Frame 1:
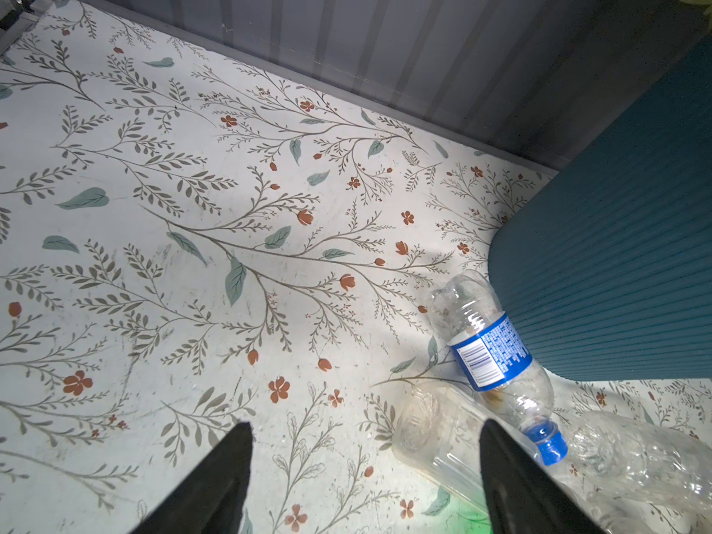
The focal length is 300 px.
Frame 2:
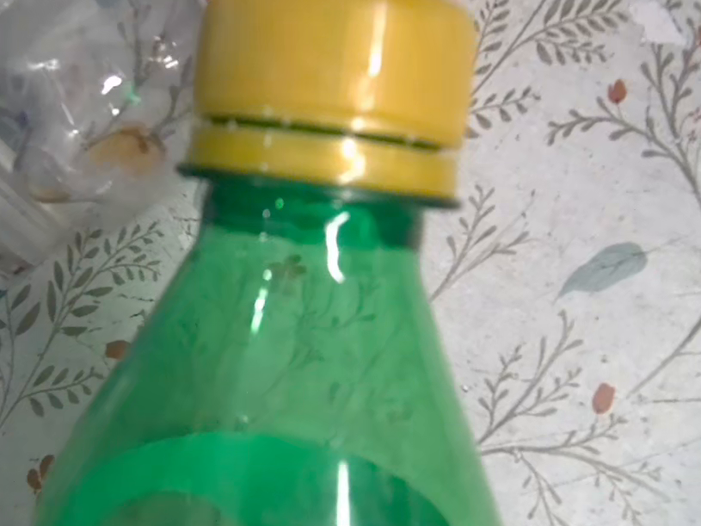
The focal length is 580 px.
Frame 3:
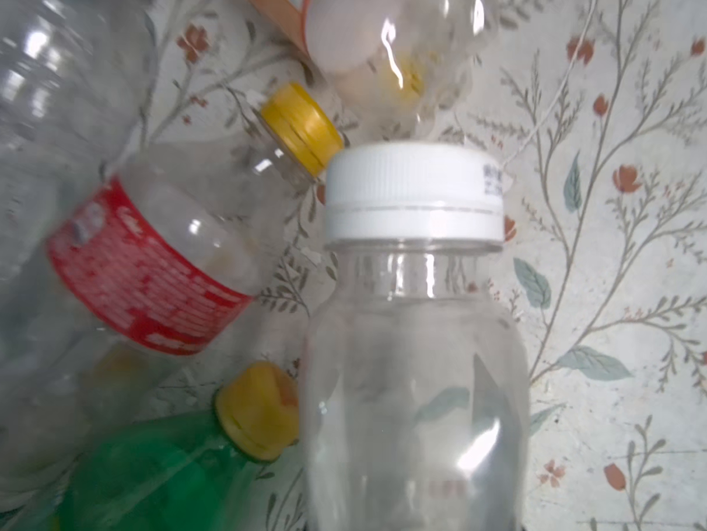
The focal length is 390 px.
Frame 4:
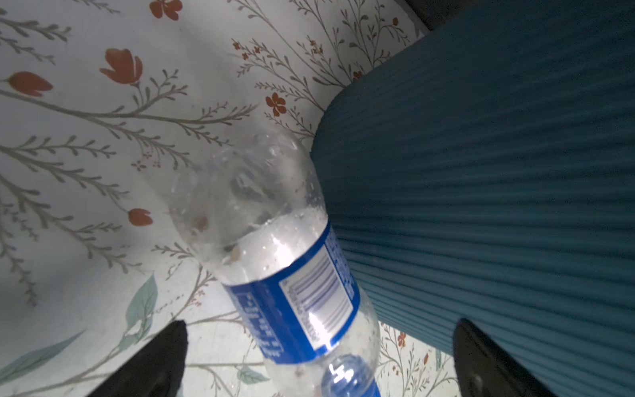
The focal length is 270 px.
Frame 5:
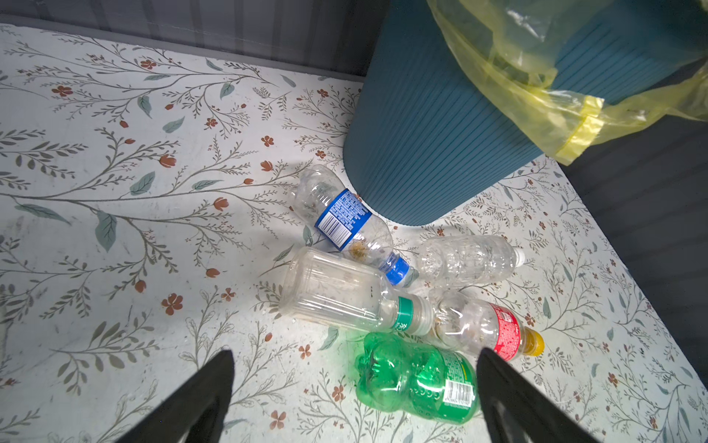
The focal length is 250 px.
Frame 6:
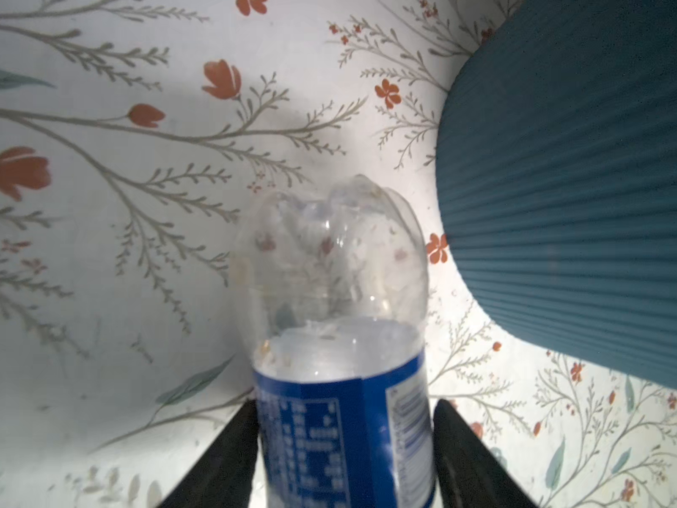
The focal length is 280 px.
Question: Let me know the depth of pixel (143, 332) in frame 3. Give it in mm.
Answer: Looks like 136 mm.

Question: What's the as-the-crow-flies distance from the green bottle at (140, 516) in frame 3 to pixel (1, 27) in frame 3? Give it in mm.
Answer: That's roughly 155 mm.

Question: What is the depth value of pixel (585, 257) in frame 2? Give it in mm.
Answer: The camera is 189 mm from pixel (585, 257) in frame 2.

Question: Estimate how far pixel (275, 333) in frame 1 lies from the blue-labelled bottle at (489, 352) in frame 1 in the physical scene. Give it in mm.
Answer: I get 175 mm.

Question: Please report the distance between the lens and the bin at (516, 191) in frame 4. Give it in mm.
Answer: I'd say 87 mm.

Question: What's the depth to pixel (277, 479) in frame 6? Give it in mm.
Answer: Its depth is about 77 mm.

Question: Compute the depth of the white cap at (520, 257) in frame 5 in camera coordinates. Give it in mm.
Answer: 361 mm, roughly.

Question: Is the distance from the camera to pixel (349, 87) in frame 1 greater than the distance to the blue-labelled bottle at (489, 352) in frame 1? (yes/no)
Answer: yes

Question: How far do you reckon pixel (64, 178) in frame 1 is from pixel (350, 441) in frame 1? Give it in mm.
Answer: Approximately 301 mm.

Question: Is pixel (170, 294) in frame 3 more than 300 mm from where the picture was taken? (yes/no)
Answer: no

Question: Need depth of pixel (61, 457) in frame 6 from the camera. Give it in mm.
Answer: That's 96 mm.

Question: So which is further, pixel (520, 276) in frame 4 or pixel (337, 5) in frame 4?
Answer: Farther: pixel (337, 5) in frame 4

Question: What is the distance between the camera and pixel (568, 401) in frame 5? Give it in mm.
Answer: It's 338 mm away.

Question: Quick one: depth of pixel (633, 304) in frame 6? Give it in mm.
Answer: The camera is 90 mm from pixel (633, 304) in frame 6.

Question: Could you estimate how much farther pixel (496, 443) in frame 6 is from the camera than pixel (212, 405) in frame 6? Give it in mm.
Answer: 52 mm farther.

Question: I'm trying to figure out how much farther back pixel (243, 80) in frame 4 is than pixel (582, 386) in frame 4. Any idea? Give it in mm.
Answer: Close to 68 mm.

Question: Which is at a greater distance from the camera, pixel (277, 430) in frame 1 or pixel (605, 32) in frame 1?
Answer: Pixel (605, 32) in frame 1 is the more distant one.

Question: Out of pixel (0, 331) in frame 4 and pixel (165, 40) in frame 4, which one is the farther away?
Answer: Probably pixel (165, 40) in frame 4.

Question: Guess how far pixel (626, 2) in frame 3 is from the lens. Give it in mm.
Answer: About 162 mm from the camera.

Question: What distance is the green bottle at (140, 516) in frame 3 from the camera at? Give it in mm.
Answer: It's about 129 mm away.

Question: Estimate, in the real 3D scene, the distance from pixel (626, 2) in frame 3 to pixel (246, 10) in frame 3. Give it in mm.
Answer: 171 mm or so.

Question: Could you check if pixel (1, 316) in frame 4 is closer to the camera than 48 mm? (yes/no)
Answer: no

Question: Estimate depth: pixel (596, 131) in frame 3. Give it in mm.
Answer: The camera is 160 mm from pixel (596, 131) in frame 3.

